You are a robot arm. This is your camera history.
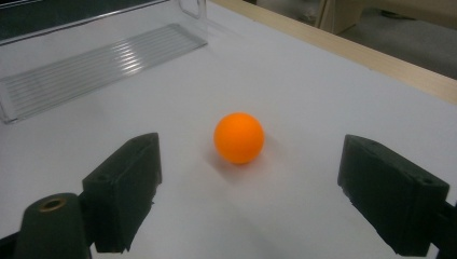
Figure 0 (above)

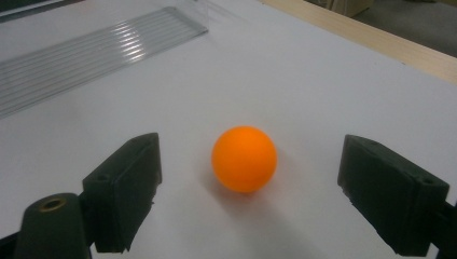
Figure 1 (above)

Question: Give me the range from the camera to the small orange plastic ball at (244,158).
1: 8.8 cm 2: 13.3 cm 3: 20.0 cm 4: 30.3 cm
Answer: 2

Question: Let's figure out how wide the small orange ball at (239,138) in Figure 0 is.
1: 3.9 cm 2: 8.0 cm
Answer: 1

